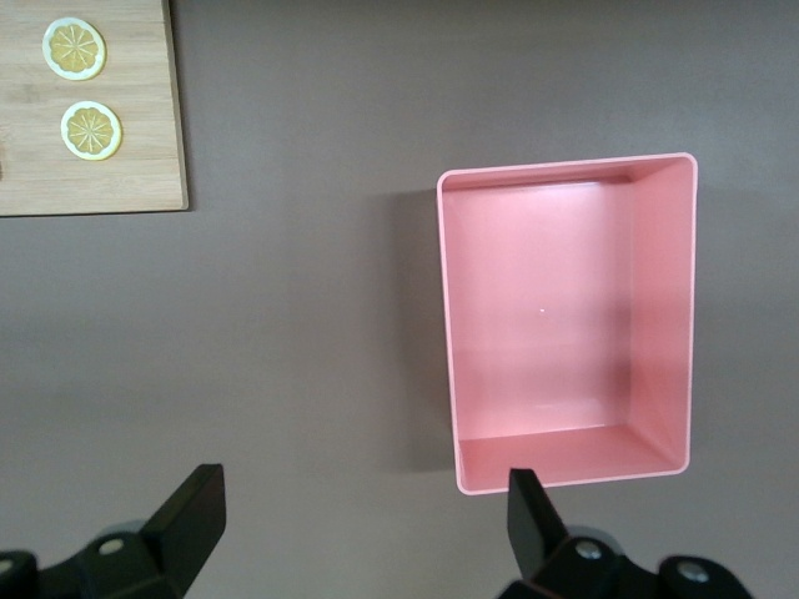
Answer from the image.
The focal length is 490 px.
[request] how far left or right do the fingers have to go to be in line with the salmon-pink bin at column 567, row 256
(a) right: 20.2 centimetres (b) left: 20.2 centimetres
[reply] a
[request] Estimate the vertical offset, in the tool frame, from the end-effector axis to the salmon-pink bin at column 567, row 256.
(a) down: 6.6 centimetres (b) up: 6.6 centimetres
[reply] b
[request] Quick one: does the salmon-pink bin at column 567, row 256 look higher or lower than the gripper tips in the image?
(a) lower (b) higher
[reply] b
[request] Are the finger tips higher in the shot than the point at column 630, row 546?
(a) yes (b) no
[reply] a
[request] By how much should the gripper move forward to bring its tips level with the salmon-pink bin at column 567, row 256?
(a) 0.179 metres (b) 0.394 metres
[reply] b
